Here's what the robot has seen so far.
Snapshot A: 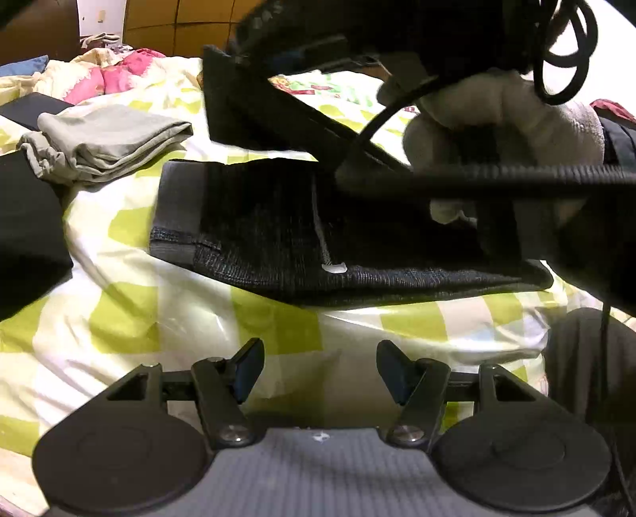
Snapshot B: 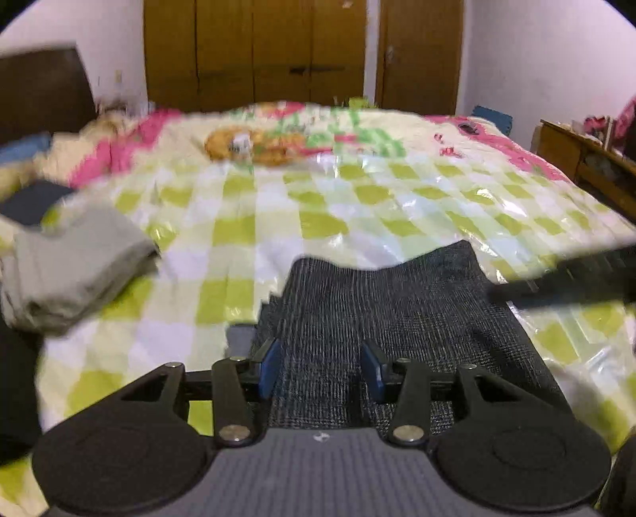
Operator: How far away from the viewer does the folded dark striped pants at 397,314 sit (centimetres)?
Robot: 21.6 cm
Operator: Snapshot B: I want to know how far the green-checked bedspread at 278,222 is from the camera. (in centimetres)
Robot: 36.2 cm
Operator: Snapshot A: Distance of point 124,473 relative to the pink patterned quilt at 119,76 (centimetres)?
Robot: 91.4 cm
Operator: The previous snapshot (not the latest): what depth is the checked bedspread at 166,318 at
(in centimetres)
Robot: 17.0 cm
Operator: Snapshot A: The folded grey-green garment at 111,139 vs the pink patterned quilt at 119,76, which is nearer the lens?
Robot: the folded grey-green garment
